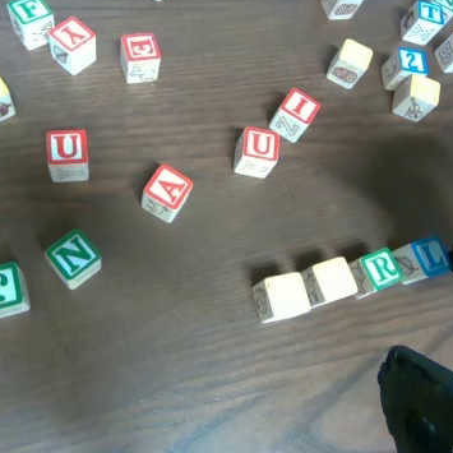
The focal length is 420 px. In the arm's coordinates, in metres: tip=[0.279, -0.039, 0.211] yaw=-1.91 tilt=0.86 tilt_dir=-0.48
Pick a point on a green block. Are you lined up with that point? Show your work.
Green block: at (73, 254)
Going straight down, the gripper lands at: (124, 387)
Error right in the image ≈ -0.042 m
Error up in the image ≈ 0.086 m
Image right, in the arm's axes = (cos(yaw), sin(yaw)) = (cos(-1.91), sin(-1.91)) = (-0.333, -0.943)
Image up, in the arm's axes = (-sin(yaw), cos(yaw)) = (0.943, -0.333)
Move = error right × image right + error up × image up = -0.042 × (-0.333, -0.943) + 0.086 × (0.943, -0.333) = (0.095, 0.011) m
New position = tip + move = (0.279, -0.039) + (0.095, 0.011) = (0.374, -0.028) m
Length of the move = √(0.095² + 0.011²) = 0.096 m
Lined up (within 0.02 m)? 0.096 ≥ 0.02, so no
